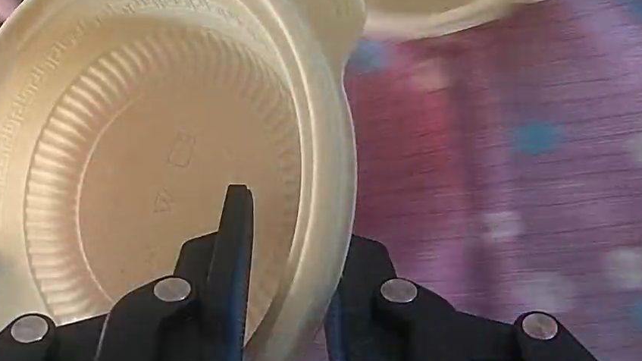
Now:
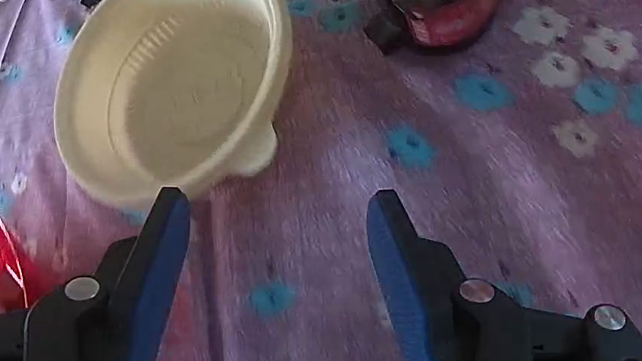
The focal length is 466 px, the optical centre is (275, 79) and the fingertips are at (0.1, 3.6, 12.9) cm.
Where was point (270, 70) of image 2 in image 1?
out of view
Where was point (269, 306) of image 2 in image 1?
[536, 145]
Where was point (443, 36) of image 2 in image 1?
out of view
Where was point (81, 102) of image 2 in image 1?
out of view
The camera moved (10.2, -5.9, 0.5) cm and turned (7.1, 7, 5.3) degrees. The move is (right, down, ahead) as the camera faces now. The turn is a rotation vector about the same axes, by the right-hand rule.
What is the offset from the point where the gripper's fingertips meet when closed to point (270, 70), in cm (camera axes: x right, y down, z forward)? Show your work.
Match in image 1: out of view, so can't triangulate
Depth by eye ≈ 19.8 cm
Right of the camera = (x - centre x) · depth / focal length = (270 - 275) · 19.8 / 466 = -0.2 cm
Down from the camera = (y - centre y) · depth / focal length = (70 - 79) · 19.8 / 466 = -0.4 cm
Offset = (right, down, depth) - fingertips = (-0.2, -0.4, 19.8) - (0.1, 3.6, 12.9) = (-0.3, -4.0, 6.9) cm
Between the fingers? no
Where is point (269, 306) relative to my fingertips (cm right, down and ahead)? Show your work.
Match in image 1: (536, 145)
Lens distortion: too large to triangulate
Depth by eye ≈ 19.1 cm
Right of the camera ≈ -0.3 cm
Down from the camera ≈ 10.1 cm
Offset = (right, down, depth) - fingertips = (-0.3, 10.1, 19.1) - (0.1, 3.6, 12.9) = (-0.4, 6.5, 6.2) cm
Between the fingers? no
